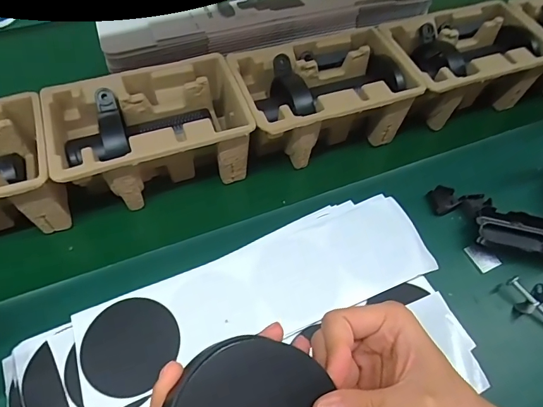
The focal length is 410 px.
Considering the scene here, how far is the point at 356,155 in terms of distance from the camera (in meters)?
0.613

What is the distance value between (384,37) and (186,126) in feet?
1.046

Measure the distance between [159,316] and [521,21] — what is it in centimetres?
68.3

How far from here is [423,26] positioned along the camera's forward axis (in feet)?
1.949

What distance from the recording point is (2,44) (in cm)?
93.7

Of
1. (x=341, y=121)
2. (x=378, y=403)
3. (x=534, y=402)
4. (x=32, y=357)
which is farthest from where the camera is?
(x=341, y=121)

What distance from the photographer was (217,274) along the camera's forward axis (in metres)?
0.450

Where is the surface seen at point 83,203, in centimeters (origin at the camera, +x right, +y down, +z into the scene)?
(-24.4, 0.0, 52.9)

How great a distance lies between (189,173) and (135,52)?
17.9cm

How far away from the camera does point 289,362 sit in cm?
20.8

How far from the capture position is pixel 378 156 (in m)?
0.621

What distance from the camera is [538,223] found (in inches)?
20.49

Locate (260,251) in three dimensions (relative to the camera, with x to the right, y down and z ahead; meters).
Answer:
(-0.012, 0.056, 0.475)

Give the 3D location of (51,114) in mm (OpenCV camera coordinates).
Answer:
(-254, -103, 470)

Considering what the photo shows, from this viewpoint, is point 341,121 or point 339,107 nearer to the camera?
point 339,107

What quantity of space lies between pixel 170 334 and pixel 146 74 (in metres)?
0.323

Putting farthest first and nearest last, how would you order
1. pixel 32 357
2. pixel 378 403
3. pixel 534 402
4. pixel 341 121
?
pixel 341 121 → pixel 534 402 → pixel 32 357 → pixel 378 403

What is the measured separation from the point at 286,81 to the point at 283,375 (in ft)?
1.305

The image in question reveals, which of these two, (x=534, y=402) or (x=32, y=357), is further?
(x=534, y=402)

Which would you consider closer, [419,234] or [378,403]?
[378,403]

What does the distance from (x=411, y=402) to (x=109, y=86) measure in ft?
1.520

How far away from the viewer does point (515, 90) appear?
62.7cm

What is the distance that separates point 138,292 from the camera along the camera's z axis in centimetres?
44.0
